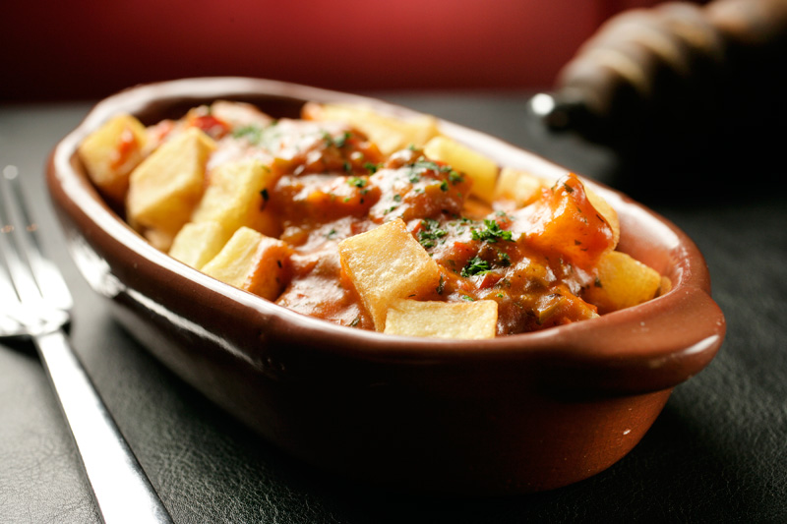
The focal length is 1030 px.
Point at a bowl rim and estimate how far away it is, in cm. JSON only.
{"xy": [544, 347], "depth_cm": 22.9}
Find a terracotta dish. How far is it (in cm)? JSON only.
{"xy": [396, 378], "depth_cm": 23.0}
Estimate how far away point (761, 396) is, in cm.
30.3
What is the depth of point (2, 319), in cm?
33.2
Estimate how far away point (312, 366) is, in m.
0.236
